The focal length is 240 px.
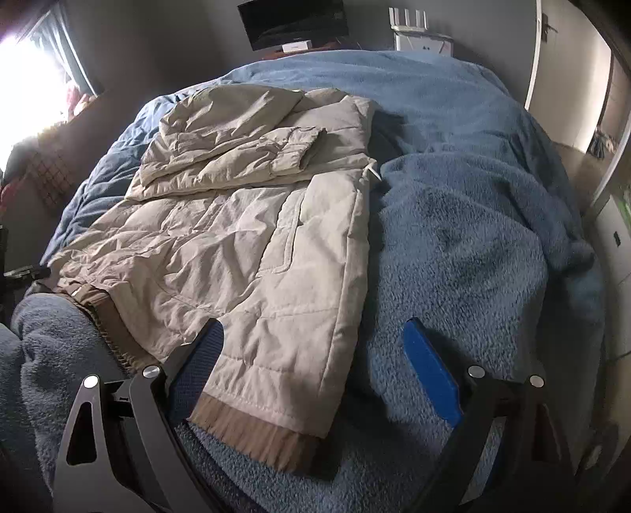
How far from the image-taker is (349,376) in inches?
4.91

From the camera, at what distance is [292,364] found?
127mm

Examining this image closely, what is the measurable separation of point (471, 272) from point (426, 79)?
1.627 feet

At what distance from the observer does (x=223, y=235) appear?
0.26m

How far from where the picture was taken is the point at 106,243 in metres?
0.32

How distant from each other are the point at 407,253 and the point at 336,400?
0.341 ft

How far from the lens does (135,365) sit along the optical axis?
143 mm

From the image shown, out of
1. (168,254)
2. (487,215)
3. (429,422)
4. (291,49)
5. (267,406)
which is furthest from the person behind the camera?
(291,49)

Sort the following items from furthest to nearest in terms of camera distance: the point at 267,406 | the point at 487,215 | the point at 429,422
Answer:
the point at 487,215 > the point at 267,406 > the point at 429,422

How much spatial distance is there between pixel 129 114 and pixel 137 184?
1770mm

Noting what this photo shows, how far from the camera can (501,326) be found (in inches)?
3.91

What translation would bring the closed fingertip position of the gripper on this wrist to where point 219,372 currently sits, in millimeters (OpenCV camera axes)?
(-64, 40, 10)

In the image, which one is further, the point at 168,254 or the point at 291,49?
the point at 291,49

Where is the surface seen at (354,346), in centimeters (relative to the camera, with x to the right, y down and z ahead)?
(2.2, 5.0, 13.0)

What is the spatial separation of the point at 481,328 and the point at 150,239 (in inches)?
16.16

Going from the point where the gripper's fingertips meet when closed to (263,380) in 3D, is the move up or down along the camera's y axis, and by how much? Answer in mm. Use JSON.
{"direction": "down", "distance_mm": 35}

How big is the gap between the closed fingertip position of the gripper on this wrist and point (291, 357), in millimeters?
26

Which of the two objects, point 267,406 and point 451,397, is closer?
point 451,397

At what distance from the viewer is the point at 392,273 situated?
0.15 meters

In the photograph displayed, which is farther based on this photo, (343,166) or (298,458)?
(343,166)

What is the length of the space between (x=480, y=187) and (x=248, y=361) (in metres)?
0.25

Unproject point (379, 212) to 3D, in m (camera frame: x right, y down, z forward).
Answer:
(0.055, -0.039, 0.204)

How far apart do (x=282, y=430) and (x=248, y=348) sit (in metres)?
0.06

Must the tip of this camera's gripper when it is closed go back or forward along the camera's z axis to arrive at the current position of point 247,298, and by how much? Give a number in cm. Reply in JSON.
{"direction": "forward", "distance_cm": 6.8}

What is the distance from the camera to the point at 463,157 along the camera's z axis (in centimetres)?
22.8

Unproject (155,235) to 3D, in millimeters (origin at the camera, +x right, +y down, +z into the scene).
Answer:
(-259, -35, 334)

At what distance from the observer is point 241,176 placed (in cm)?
35.5
